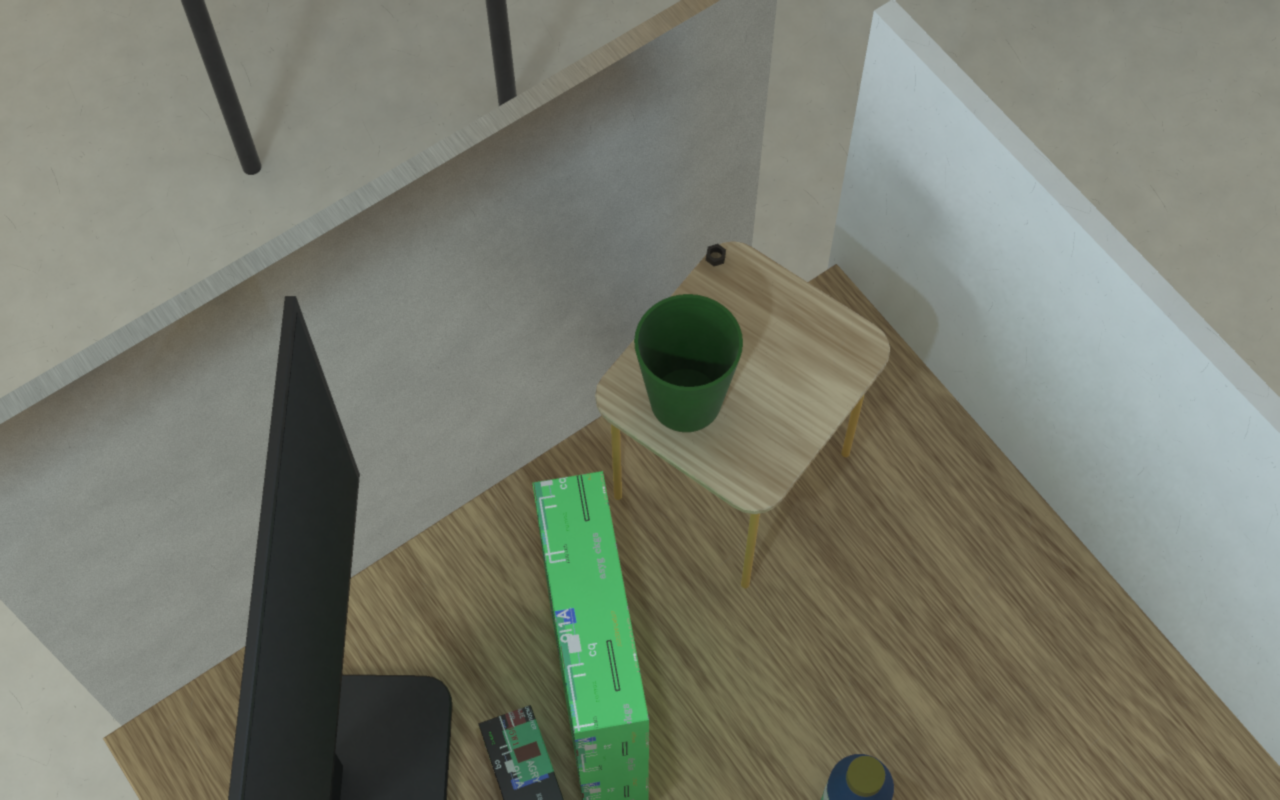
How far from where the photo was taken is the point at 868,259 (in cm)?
172.5

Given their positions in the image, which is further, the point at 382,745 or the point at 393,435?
the point at 393,435

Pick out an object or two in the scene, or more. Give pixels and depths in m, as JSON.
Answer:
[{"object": "cup", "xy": [687, 358], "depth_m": 1.485}, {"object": "bottle", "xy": [859, 780], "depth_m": 1.444}]

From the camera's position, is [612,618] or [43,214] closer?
[612,618]

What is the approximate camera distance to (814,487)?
1.692 meters

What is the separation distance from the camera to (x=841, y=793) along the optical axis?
1.466 metres

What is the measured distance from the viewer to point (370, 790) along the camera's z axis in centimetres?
156.0

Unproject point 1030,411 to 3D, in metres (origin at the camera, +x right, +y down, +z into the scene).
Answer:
(0.346, 0.010, 1.609)

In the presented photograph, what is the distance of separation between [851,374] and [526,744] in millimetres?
418

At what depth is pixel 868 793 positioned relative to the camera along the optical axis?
1.441 meters

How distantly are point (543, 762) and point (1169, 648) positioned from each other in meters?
0.568

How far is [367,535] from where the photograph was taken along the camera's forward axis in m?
1.988

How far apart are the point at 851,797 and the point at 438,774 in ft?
1.181

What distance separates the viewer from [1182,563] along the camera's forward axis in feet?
4.996

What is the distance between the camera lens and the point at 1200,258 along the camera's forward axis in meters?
2.550

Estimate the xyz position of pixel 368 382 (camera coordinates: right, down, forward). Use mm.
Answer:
(-257, -17, 1716)

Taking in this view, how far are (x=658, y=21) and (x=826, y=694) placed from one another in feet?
1.990

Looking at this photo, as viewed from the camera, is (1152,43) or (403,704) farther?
(1152,43)
